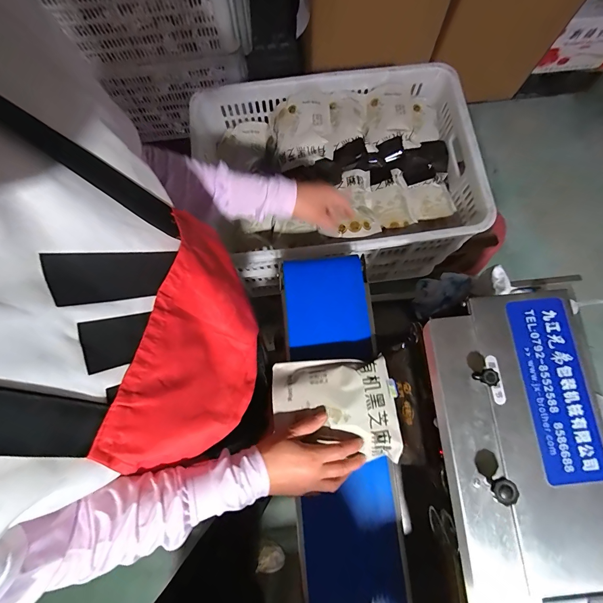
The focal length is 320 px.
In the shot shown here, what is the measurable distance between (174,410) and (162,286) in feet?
0.318

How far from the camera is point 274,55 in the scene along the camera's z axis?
1636 mm

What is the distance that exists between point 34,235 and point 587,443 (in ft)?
1.859

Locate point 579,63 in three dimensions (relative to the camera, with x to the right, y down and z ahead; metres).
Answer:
(1.183, -1.013, 1.365)

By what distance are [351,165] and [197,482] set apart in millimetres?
660

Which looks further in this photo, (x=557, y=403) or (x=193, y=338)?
(x=557, y=403)

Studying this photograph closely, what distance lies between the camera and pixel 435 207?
0.717m

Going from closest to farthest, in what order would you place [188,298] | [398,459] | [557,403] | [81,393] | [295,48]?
[81,393]
[188,298]
[557,403]
[398,459]
[295,48]

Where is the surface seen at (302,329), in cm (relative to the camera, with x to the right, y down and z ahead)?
(0.2, 4.7, 54.0)

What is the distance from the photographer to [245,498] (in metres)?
0.375

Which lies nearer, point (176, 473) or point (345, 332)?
point (176, 473)

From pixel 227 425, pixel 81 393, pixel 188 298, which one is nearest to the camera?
pixel 81 393

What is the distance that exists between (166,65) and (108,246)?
1.254 m

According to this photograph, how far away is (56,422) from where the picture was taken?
17.5cm

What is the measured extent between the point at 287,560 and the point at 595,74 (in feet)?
7.930

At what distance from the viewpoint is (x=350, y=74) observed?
0.730 meters

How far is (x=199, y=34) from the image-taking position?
3.392 feet

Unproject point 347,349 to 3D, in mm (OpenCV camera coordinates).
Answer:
(75, 79, 528)

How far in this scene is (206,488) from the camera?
1.169 ft

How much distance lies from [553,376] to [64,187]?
1.723ft

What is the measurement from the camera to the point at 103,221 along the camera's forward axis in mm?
209

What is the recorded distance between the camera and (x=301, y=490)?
401 millimetres

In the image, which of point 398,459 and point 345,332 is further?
point 345,332
